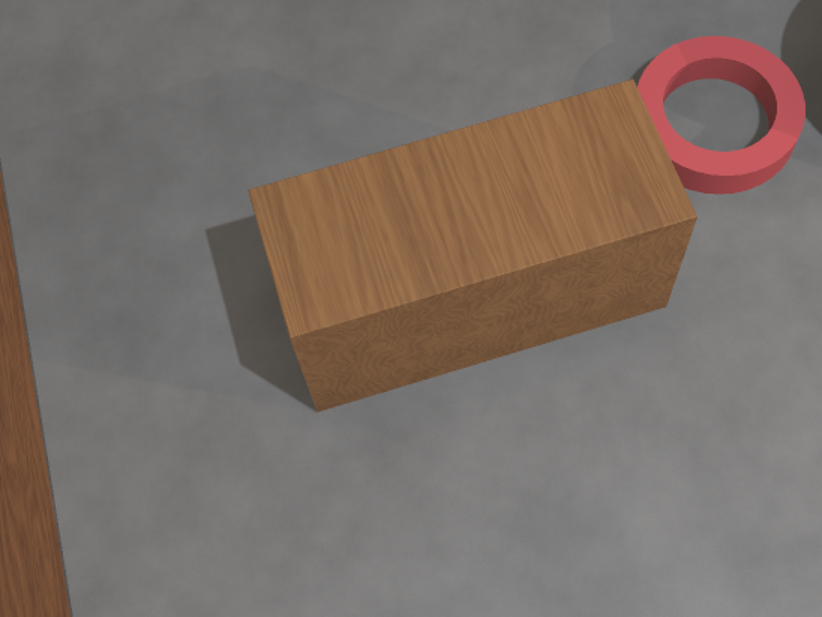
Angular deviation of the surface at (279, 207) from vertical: 90°
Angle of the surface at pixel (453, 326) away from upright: 0°
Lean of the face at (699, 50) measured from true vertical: 89°
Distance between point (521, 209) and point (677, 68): 8.8 inches
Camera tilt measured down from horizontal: 65°
